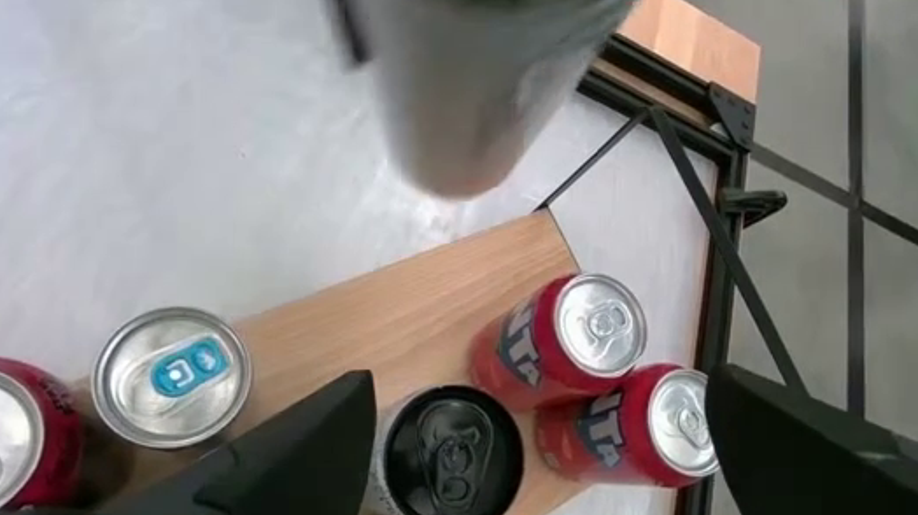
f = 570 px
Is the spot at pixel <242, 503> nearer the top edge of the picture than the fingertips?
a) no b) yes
a
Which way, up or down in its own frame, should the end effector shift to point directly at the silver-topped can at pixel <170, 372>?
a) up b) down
b
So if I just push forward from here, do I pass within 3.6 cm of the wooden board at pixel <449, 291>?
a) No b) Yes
a
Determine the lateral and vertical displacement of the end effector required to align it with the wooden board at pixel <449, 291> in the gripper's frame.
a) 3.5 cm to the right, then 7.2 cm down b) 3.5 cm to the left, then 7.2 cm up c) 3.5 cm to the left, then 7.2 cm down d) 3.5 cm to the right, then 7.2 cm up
c
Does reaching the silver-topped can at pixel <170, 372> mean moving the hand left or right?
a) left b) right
a
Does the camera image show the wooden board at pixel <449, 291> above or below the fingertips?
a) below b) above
b
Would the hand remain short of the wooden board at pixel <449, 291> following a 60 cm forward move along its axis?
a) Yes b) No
b
